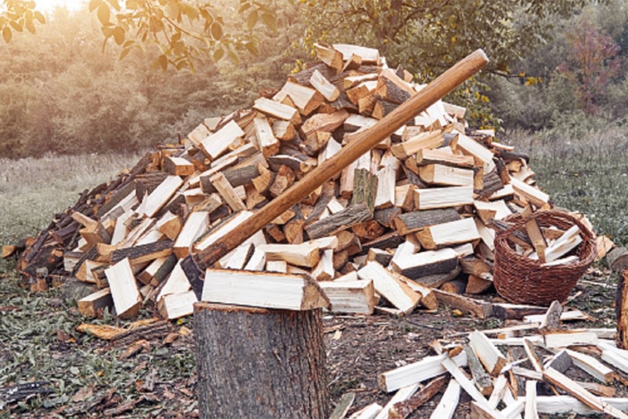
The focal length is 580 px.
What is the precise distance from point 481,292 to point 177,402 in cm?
238

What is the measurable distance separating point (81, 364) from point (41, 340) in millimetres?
616

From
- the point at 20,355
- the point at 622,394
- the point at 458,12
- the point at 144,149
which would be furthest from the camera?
the point at 144,149

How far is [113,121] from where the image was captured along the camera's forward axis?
2205 cm

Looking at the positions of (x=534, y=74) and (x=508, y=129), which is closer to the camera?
(x=508, y=129)

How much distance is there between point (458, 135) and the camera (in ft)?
16.2

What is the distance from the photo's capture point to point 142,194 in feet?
17.5

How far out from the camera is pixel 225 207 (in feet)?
15.3

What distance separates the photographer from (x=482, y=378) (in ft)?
8.57

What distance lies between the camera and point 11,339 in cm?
382

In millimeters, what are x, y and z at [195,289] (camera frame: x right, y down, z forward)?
(-406, 276, 2004)

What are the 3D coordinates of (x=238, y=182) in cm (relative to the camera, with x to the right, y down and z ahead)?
(-60, -22, 466)

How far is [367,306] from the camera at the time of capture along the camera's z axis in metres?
3.68

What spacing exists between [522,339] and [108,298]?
9.78ft

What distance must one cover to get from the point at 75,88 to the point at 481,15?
57.9ft

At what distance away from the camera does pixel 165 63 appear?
166 inches

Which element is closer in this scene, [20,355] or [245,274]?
[245,274]

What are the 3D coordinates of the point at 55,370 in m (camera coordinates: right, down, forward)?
(-1.46, 0.91, 3.29)

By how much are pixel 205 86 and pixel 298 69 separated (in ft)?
45.2

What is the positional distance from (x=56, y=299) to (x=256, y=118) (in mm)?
2235

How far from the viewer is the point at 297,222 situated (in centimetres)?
439

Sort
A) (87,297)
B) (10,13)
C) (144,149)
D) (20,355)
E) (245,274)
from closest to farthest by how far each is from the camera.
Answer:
(245,274) → (20,355) → (87,297) → (10,13) → (144,149)

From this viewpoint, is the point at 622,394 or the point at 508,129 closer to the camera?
the point at 622,394
